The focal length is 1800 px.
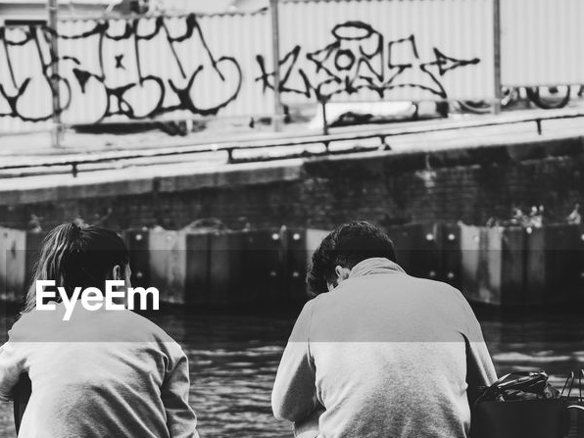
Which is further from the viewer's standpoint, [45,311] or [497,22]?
[497,22]

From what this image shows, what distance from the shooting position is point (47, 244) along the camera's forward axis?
22.6ft

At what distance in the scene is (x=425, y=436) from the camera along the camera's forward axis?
271 inches

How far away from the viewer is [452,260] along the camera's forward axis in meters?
21.2

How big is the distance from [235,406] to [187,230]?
587 cm

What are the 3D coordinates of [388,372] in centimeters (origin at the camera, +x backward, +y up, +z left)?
(-682, -58, -37)

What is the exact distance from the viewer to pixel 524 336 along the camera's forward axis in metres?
19.4

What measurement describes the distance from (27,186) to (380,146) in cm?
416

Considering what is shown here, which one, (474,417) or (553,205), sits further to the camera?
(553,205)

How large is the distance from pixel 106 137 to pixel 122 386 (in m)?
17.0

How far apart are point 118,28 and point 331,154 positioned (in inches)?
154

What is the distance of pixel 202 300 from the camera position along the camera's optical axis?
21093 mm

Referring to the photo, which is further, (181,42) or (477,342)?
(181,42)

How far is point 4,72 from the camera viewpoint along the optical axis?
23.3 meters

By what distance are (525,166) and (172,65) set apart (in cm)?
497

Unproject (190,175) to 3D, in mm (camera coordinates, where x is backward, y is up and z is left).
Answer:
(-20632, 495, 1164)

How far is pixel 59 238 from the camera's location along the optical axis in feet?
22.4

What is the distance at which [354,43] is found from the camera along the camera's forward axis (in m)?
23.2

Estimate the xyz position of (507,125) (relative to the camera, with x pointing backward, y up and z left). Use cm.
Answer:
(-2221, 113, -262)

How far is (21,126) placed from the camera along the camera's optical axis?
2329 cm

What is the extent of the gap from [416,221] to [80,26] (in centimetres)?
536
